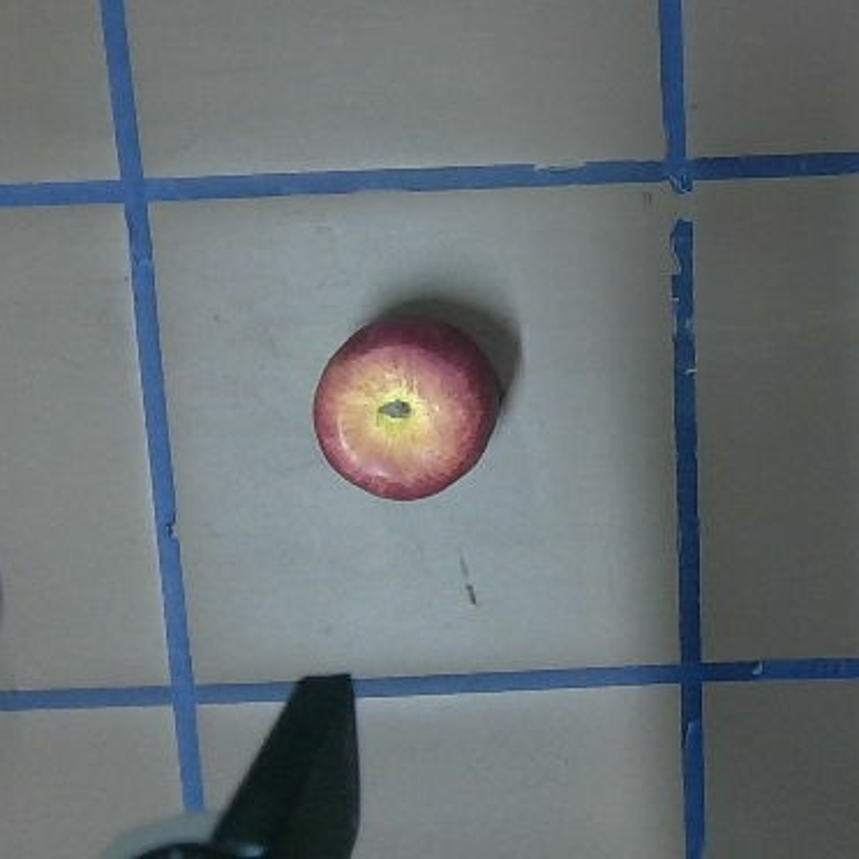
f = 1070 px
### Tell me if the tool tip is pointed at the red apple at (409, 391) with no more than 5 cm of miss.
No.

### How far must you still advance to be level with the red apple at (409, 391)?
Around 26.3 cm to go.

